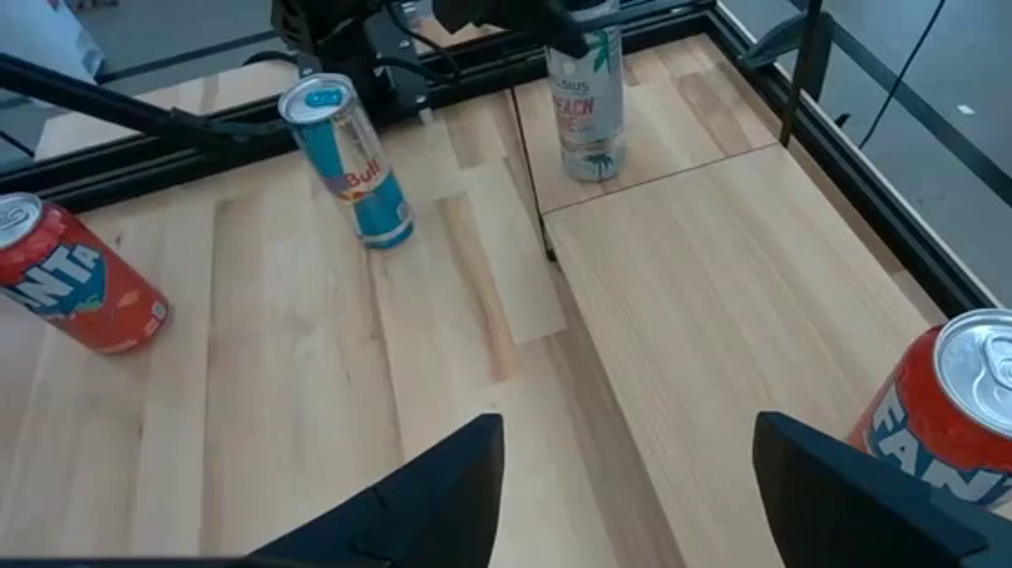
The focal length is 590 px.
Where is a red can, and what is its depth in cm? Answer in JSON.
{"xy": [66, 276], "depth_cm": 40.0}
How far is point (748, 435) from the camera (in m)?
0.334
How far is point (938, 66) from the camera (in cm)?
190.5
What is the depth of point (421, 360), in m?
0.440
